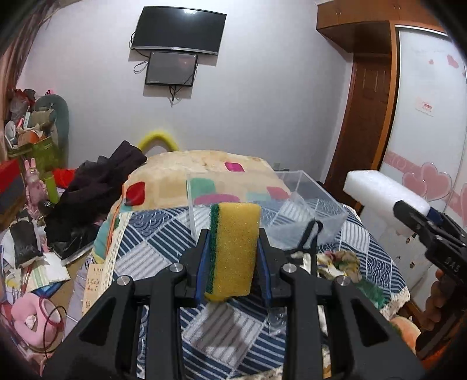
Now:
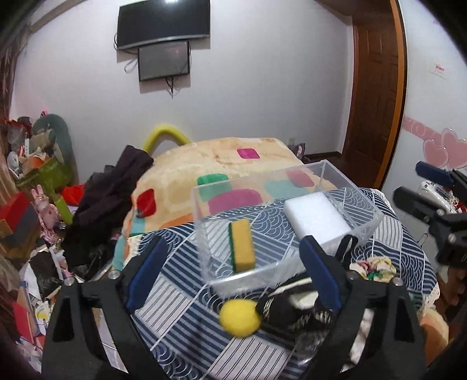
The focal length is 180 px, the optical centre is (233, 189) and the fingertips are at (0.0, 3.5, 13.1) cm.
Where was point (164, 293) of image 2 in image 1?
[148, 258]
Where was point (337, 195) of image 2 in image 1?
[310, 203]
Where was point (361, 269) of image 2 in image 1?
[327, 258]
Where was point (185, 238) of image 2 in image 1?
[173, 217]
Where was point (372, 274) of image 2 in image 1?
[338, 263]
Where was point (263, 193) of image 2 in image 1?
[243, 200]
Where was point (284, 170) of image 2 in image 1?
[265, 185]
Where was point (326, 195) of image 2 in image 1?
[301, 203]
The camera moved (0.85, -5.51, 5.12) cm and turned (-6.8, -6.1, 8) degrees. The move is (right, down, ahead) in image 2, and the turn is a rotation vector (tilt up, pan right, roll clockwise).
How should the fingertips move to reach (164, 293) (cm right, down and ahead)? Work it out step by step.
Same point in image 1: (148, 258)
Lens distortion: too large to triangulate
Depth by eye ≈ 20.7 cm
Right of the camera ≈ -9.7 cm
Down from the camera ≈ 14.5 cm
From the fingertips = (right, down, depth) − fingertips = (-9.7, 14.5, 20.7) − (0.0, 3.5, 13.1) = (-9.7, 11.0, 7.6) cm
Would closing now pinch that exact spot? no
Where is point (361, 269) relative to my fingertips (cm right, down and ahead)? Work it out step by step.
Same point in image 1: (327, 258)
Lens distortion: too large to triangulate
Depth by eye ≈ 18.8 cm
Right of the camera ≈ 18.1 cm
Down from the camera ≈ 11.4 cm
From the fingertips = (right, down, depth) − fingertips = (18.1, 11.4, 18.8) − (0.0, 3.5, 13.1) = (18.1, 7.9, 5.7) cm
Would closing now pinch that exact spot? no
